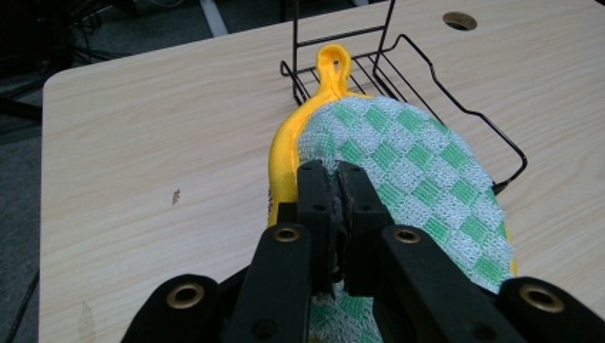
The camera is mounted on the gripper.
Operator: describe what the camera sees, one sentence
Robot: A black gripper reaches over a yellow-edged, green and white checkered pad that lies by a black wire rack on a light wood table.
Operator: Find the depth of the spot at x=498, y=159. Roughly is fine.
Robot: ~312 millimetres
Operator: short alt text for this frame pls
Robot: Gripper over checkered pad on table
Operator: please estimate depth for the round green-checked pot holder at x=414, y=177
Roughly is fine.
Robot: ~128 millimetres
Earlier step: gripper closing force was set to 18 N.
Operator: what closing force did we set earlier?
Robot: The gripper closing force was set to 18 N.
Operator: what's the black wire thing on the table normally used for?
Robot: It looks like a wire rack, normally used for holding or organizing items.
